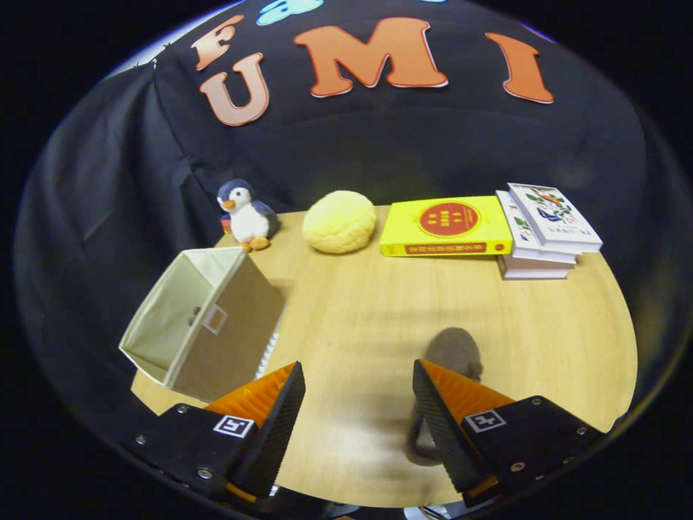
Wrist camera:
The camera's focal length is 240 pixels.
Query: For the plush penguin located at [244, 214] and pixel [475, 246], whose distance to the camera is larger?
Result: The plush penguin located at [244, 214]
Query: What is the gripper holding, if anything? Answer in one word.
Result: Nothing
Query: Can you estimate how far the bumpy yellow bun-shaped cushion located at [341, 222] is from the beige fabric storage box located at [202, 325]? Measure in millimetres. Roughly is fine.
Result: 337 millimeters
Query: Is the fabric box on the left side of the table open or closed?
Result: Open at the top
Query: Quick one: depth of the yellow book located at [445, 226]? Measure in millimetres. Roughly is fine.
Result: 457 millimeters
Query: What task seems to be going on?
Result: An empty gripper is reaching over a table of objects, perhaps to pick one up.
